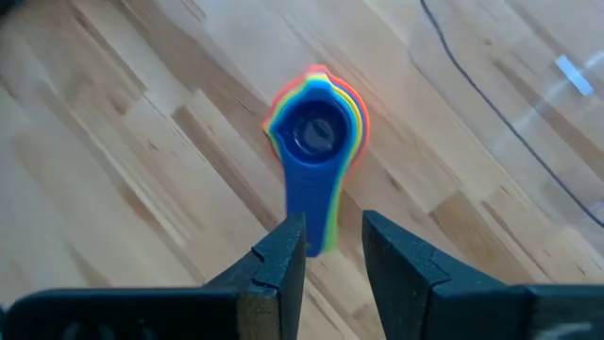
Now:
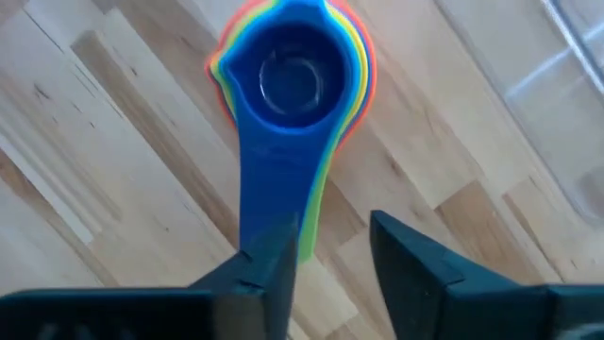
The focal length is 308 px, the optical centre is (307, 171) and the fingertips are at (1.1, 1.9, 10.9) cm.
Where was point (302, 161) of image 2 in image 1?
[323, 183]
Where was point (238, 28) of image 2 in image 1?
[280, 104]
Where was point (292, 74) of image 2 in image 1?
[314, 130]
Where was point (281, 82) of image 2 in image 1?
[308, 135]
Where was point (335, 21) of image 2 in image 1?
[338, 96]
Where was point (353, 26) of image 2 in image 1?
[350, 98]
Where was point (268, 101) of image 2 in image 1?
[301, 147]
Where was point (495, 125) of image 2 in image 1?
[470, 150]
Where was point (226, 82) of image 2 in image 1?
[274, 138]
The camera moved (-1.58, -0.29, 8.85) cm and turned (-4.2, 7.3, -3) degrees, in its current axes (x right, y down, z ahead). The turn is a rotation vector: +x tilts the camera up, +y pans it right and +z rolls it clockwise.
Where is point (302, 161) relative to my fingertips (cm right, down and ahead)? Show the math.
Match in image 1: (323, 183)
Lens distortion: small
Without the rotation = (323, 183) rotated by (4.2, -7.3, 3) degrees = (284, 160)
Shift in x = 284 - 302 = -18 px
Pixels from centre = 284 - 307 = -23 px
Depth = (focal length · move right - pixels from centre · move ahead) / shift = (308 · (-1.58) - (-23) · 8.85) / (-18) = (-486.64 - (-203.55)) / (-18) = -283.09 / (-18) = 15.7 cm
Right of the camera = (x - centre x) · depth / focal length = (302 - 307) · 15.7 / 308 = -0.3 cm
Down from the camera = (y - centre y) · depth / focal length = (161 - 171) · 15.7 / 308 = -0.5 cm
Offset = (right, down, depth) - fingertips = (-0.3, -0.5, 15.7) - (1.1, 1.9, 10.9) = (-1.4, -2.4, 4.8) cm
Between the fingers? no
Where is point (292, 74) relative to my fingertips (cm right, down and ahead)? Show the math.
Match in image 1: (314, 130)
Lens distortion: small
Without the rotation = (314, 130) rotated by (4.2, -7.3, 3) degrees = (277, 106)
Shift in y = 106 - 74 = 32 px
Pixels from centre = 106 - 171 = -65 px
Depth = (focal length · move down - pixels from centre · move ahead) / shift = (308 · (-0.29) - (-65) · 8.85) / 32 = (-89.32 - (-575.25)) / 32 = 485.93 / 32 = 15.2 cm
Right of the camera = (x - centre x) · depth / focal length = (292 - 307) · 15.2 / 308 = -0.7 cm
Down from the camera = (y - centre y) · depth / focal length = (74 - 171) · 15.2 / 308 = -4.8 cm
Offset = (right, down, depth) - fingertips = (-0.7, -4.8, 15.2) - (1.1, 1.9, 10.9) = (-1.8, -6.7, 4.3) cm
Between the fingers? no
